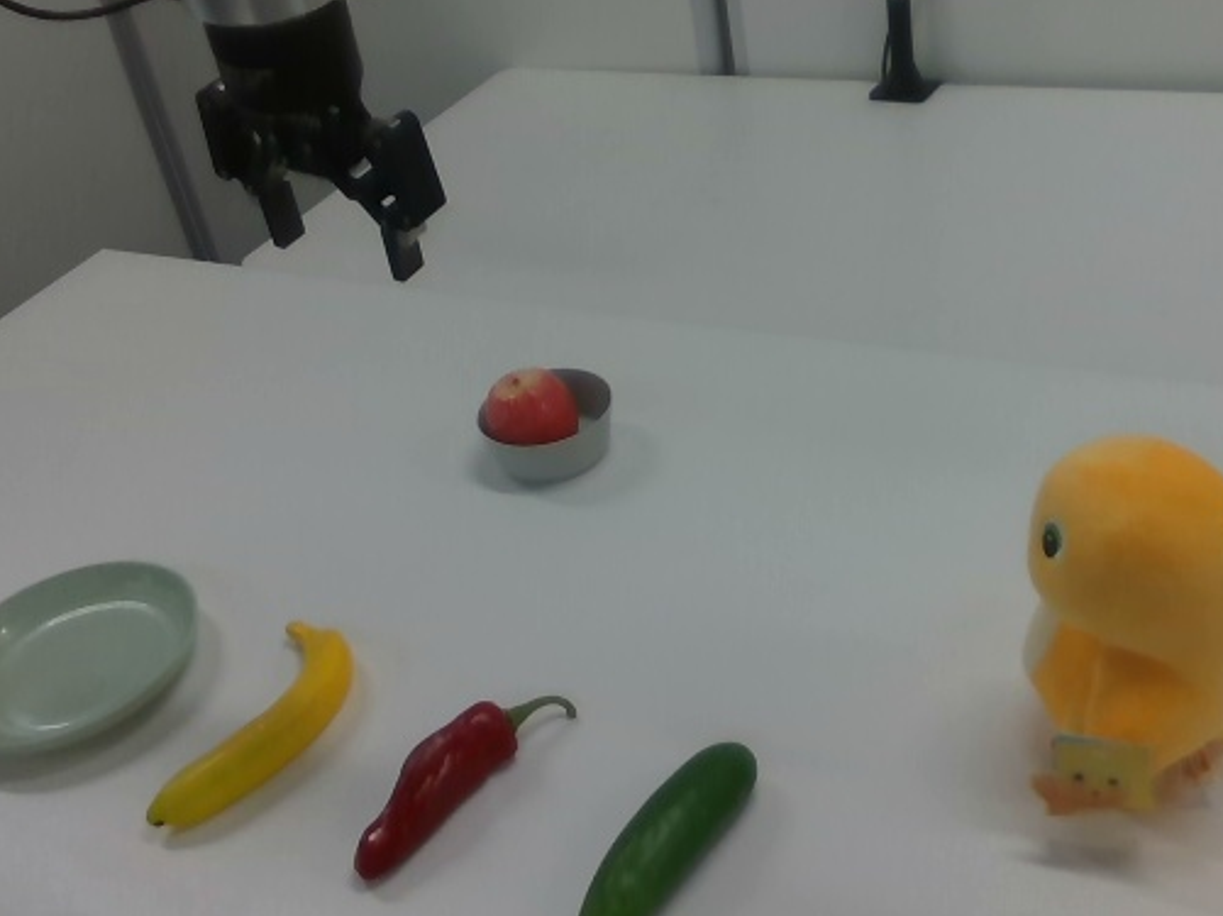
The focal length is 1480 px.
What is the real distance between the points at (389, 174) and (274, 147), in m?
0.07
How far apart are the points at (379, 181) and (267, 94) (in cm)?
8.1
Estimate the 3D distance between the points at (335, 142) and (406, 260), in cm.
7.9
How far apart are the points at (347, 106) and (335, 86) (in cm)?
1.4
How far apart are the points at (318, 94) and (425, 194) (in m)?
0.08
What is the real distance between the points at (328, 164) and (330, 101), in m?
0.04
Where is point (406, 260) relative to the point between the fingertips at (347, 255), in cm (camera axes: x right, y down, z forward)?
4.2, 0.6, -3.6
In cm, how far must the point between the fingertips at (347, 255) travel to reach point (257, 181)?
6.7
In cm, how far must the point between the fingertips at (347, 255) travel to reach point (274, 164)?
7.1
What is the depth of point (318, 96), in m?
0.79
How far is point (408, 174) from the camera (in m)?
0.81
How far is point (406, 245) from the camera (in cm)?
84.7
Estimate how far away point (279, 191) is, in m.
0.89
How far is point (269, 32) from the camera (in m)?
0.77
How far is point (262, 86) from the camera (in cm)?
77.8
